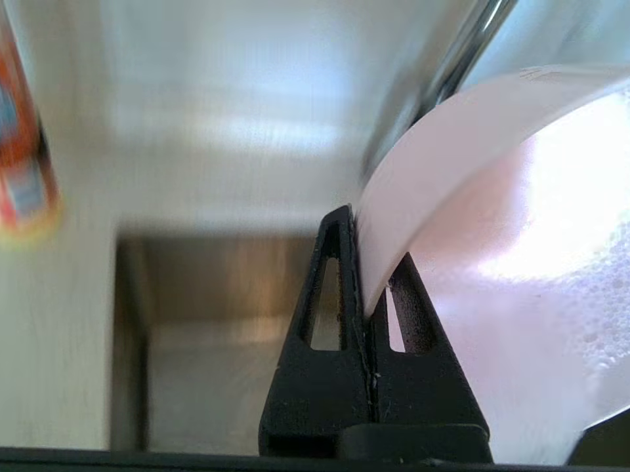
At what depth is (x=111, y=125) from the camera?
0.398 metres

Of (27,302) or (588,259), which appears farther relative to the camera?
(27,302)

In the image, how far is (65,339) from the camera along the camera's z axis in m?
0.273

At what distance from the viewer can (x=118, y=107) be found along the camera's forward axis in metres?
0.396

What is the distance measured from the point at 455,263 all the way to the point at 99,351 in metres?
0.232

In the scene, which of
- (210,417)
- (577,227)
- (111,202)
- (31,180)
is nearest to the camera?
(577,227)

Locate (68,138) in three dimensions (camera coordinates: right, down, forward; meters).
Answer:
(-0.225, -0.089, 0.385)

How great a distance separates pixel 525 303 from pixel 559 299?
1.3 centimetres

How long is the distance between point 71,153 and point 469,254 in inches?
13.94

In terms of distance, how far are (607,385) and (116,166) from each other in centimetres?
37.4

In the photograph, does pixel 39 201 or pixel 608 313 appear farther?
pixel 39 201

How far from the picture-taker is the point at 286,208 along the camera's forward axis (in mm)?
418

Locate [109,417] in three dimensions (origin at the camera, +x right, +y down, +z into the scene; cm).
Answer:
(-12.6, 11.1, 25.6)

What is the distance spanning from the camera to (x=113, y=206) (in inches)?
13.58

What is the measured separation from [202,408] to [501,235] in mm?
500

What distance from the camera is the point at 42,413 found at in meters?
0.245

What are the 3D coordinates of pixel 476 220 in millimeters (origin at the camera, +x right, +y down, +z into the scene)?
(61, -6, 161)

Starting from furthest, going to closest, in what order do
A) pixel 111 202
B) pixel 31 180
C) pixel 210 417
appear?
pixel 210 417, pixel 111 202, pixel 31 180

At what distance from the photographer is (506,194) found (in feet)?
0.514

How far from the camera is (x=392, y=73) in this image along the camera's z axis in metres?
0.454

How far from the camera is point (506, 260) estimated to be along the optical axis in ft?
0.564

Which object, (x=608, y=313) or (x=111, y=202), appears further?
(x=111, y=202)

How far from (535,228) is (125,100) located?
37.3 cm
